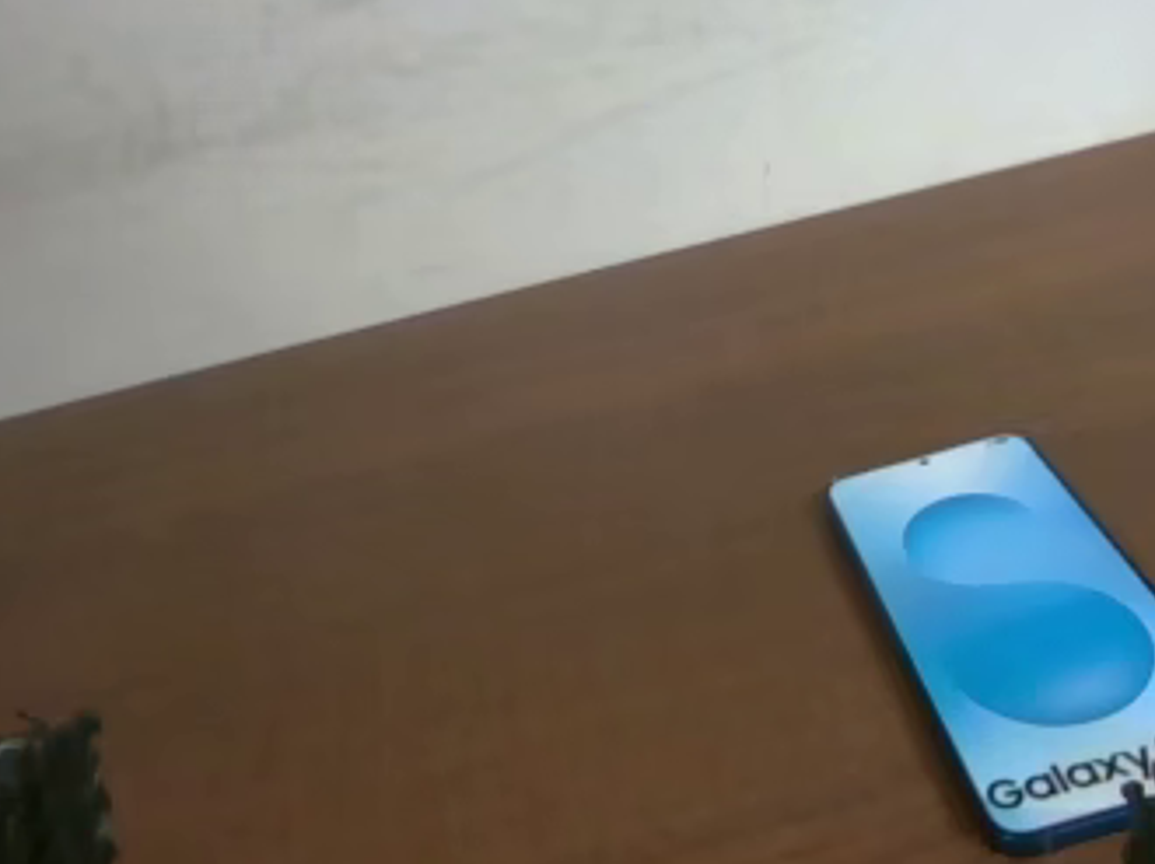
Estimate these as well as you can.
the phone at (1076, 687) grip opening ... 7.5cm
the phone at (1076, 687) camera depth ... 30.5cm
